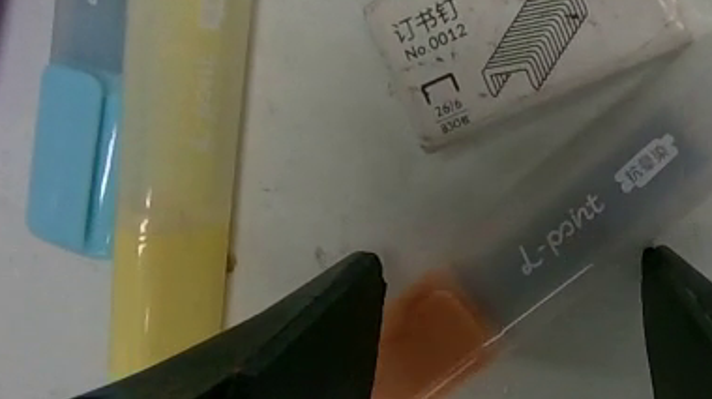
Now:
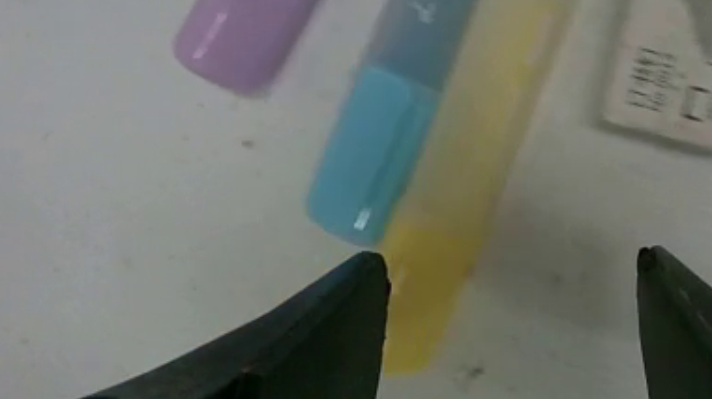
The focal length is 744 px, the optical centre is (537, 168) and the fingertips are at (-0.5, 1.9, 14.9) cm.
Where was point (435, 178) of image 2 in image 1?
[139, 173]
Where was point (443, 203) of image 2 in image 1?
[158, 197]
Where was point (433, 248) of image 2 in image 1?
[169, 247]
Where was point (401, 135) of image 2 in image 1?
[102, 132]
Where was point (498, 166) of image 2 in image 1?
[218, 150]
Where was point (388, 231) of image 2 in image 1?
[115, 238]
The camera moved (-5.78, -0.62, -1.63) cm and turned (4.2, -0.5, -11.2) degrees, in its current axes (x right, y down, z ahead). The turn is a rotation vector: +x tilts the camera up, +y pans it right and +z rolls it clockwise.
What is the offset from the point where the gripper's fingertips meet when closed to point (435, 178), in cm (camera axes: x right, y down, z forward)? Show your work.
Same point in image 1: (139, 173)
Lens distortion: small
With the camera's turn undone = (139, 173) rotated by (-4.2, 0.5, 11.2) degrees = (149, 151)
Disparity in x = 149 - 435 = -286 px
Pixels from centre = 149 - 537 = -388 px
Depth = (focal length * move right - pixels from centre * move ahead) / disparity = (744 * (-5.78) - (-388) * (-1.63)) / (-286) = (-4300.32 - 632.44) / (-286) = -4932.76 / (-286) = 17.2 cm
Right of the camera = (x - centre x) * depth / focal length = (435 - 537) * 17.2 / 744 = -2.4 cm
Down from the camera = (y - centre y) * depth / focal length = (178 - 168) * 17.2 / 744 = 0.2 cm
Offset = (right, down, depth) - fingertips = (-2.4, 0.2, 17.2) - (-0.5, 1.9, 14.9) = (-1.9, -1.7, 2.3) cm
Would closing now pinch that exact spot? no
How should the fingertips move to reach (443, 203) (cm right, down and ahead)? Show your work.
Same point in image 1: (158, 197)
Lens distortion: small
With the camera's turn undone = (158, 197) rotated by (-4.2, 0.5, 11.2) degrees = (162, 178)
Disparity in x = 162 - 443 = -281 px
Pixels from centre = 162 - 537 = -375 px
Depth = (focal length * move right - pixels from centre * move ahead) / disparity = (744 * (-5.78) - (-375) * (-1.63)) / (-281) = (-4300.32 - 611.25) / (-281) = -4911.57 / (-281) = 17.5 cm
Right of the camera = (x - centre x) * depth / focal length = (443 - 537) * 17.5 / 744 = -2.2 cm
Down from the camera = (y - centre y) * depth / focal length = (203 - 168) * 17.5 / 744 = 0.8 cm
Offset = (right, down, depth) - fingertips = (-2.2, 0.8, 17.5) - (-0.5, 1.9, 14.9) = (-1.7, -1.1, 2.6) cm
Would closing now pinch that exact spot? no
